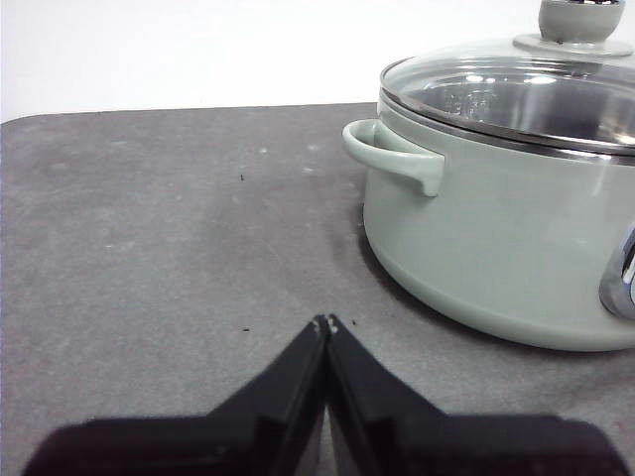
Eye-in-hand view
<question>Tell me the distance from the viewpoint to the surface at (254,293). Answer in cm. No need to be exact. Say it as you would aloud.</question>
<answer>Thirty-three centimetres.</answer>
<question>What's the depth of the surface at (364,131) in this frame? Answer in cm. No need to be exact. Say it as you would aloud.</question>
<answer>Twenty-nine centimetres.</answer>
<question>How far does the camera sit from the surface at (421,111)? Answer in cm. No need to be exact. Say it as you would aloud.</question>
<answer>Twenty-five centimetres.</answer>
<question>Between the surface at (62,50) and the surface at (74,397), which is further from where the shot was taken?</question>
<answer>The surface at (62,50).</answer>
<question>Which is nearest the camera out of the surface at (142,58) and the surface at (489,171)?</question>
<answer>The surface at (489,171).</answer>
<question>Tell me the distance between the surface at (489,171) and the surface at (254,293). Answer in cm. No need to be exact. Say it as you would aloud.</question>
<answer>Nineteen centimetres.</answer>
